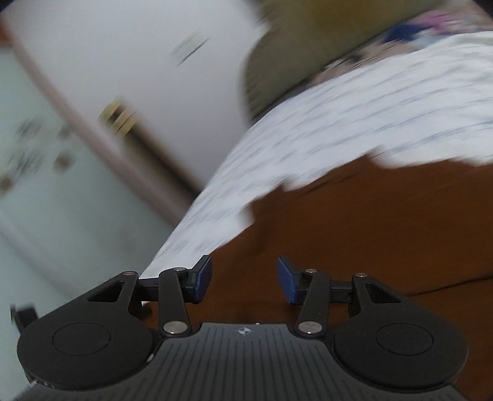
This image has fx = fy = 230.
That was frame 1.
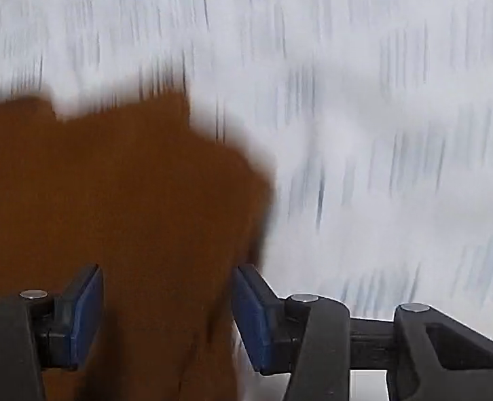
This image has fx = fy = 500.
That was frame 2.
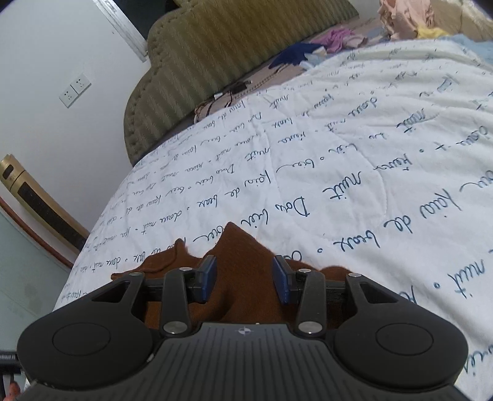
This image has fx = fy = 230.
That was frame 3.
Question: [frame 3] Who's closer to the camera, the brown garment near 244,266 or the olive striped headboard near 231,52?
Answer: the brown garment

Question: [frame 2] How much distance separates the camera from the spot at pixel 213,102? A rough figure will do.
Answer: 311 millimeters

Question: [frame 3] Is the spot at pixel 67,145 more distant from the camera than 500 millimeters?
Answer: yes

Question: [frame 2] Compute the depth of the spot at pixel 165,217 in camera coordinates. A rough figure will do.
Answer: 243 millimeters

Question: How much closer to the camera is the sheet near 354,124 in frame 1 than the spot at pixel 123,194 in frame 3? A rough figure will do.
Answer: 198 millimeters

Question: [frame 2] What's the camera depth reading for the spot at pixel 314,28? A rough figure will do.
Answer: 313 millimeters

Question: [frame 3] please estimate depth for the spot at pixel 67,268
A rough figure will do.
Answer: 1060 millimeters

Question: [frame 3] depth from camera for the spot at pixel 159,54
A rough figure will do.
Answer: 915 millimeters

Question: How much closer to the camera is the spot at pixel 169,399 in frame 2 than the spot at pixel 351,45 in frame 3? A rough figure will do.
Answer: 488 millimeters

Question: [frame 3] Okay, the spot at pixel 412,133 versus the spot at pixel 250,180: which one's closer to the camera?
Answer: the spot at pixel 412,133

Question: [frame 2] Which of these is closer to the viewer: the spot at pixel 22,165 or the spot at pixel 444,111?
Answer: the spot at pixel 444,111

